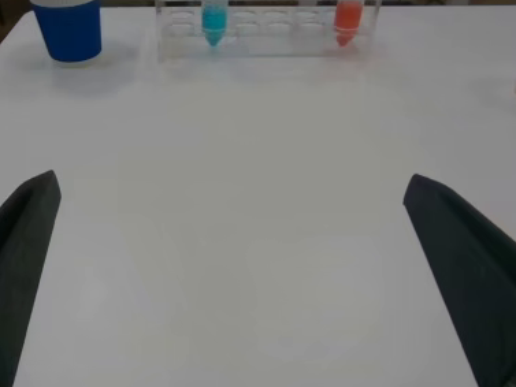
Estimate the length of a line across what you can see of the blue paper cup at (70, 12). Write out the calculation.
True span ≈ 6.2 cm
Edge pixels: (35, 13), (98, 12)
Span in pixels = √((98 − 35)² + (13 − 12)²) = 63 px
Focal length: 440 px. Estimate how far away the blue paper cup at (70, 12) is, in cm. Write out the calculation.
Distance = focal length × true span ÷ span in pixels = 440 × 6.2 ÷ 63 = 43.3 cm
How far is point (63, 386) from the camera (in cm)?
22.9
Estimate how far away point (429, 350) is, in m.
0.24
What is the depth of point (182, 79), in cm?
46.3
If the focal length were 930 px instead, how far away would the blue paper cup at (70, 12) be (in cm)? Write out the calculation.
Distance = focal length × true span ÷ span in pixels = 930 × 6.2 ÷ 63 = 91.5 cm
